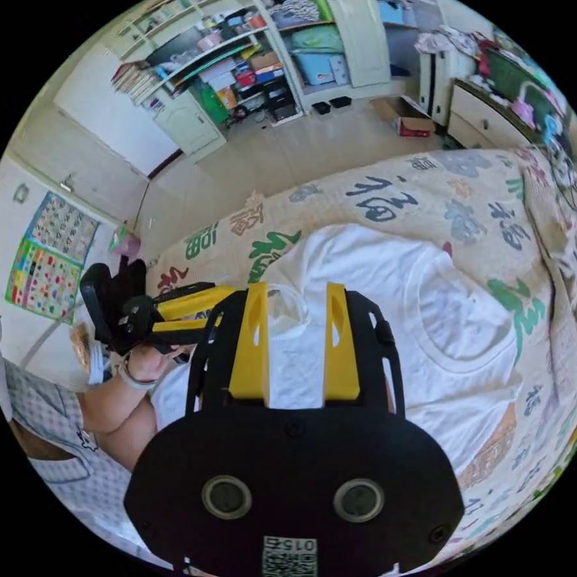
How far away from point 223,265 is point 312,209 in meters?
0.20

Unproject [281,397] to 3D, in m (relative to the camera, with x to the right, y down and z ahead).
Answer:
(-0.012, 0.164, 0.247)

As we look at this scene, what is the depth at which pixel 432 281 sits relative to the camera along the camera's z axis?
22.1 centimetres

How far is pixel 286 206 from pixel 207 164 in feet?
5.41

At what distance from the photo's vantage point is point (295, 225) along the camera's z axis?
326 millimetres

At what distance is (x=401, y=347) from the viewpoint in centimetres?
21.3

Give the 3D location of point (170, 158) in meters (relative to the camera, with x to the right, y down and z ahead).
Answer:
(-1.616, -1.737, 1.805)

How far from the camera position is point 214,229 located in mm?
400

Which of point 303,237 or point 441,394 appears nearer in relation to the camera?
point 441,394

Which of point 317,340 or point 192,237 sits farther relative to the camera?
point 192,237

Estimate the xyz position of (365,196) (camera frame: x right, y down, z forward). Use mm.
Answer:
(144, -174, 298)

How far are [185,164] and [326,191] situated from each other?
2.17m

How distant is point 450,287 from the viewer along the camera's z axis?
0.680 feet

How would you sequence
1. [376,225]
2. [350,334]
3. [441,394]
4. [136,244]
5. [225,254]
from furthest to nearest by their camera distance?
[136,244], [225,254], [376,225], [441,394], [350,334]

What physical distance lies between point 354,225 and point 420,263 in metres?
0.12

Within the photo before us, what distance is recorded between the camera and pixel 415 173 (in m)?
0.28

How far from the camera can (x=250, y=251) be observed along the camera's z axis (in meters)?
0.34

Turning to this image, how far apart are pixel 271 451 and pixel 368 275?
26.0 cm

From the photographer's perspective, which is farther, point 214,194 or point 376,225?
point 214,194

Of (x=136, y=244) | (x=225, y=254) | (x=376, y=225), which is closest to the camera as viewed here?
(x=376, y=225)

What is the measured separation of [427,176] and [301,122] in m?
1.49

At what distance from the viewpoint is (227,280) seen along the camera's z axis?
0.34 meters

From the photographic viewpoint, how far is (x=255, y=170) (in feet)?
3.74
